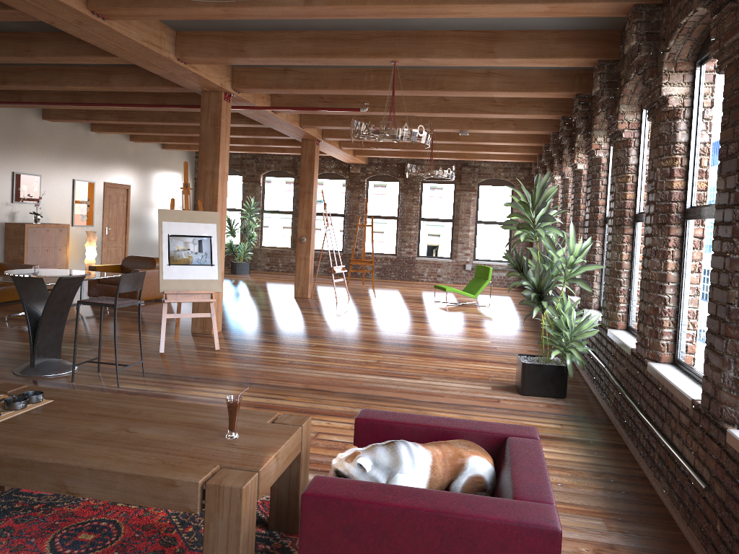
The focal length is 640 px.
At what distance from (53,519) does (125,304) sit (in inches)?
108

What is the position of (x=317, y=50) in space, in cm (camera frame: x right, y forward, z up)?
(-51, 629, 194)

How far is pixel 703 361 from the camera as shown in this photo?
3756 millimetres

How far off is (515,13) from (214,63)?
341 cm

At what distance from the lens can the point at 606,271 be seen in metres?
6.01

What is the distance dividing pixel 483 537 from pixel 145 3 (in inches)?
183

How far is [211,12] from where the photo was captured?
5.05m

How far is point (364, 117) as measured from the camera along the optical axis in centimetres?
603

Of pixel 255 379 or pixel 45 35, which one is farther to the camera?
pixel 45 35

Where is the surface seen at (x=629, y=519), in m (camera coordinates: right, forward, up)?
(1.41, 3.45, -1.47)

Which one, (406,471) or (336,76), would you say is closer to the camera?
(406,471)

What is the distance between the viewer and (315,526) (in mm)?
2163

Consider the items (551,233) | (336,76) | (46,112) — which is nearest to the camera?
(551,233)

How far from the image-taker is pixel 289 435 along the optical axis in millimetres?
2885

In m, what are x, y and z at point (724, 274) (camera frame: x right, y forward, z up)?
(1.68, 3.02, -0.13)

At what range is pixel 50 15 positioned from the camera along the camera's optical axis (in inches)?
205

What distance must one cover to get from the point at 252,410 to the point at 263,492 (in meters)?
0.74

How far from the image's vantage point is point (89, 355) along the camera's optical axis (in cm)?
663

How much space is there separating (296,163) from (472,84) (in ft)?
34.3

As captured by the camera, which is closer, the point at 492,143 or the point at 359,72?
the point at 359,72

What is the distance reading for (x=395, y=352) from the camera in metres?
7.65

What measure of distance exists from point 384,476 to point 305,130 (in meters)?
9.28

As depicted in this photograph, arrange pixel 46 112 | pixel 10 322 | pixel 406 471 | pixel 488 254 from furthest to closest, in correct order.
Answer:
1. pixel 488 254
2. pixel 46 112
3. pixel 10 322
4. pixel 406 471
